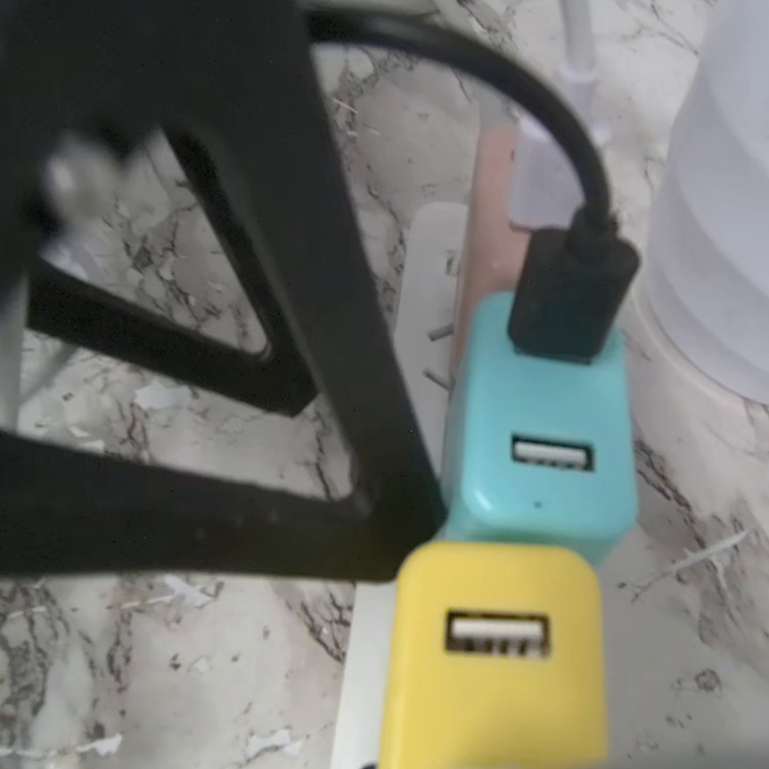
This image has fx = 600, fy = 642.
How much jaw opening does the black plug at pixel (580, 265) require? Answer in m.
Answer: ~0.013 m
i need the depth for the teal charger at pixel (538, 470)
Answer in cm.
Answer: ~7.9 cm
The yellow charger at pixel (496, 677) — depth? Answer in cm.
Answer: ~6.9 cm
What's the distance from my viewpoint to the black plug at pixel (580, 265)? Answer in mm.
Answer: ~76 mm
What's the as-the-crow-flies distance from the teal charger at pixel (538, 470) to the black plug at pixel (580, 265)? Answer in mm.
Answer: ~25 mm
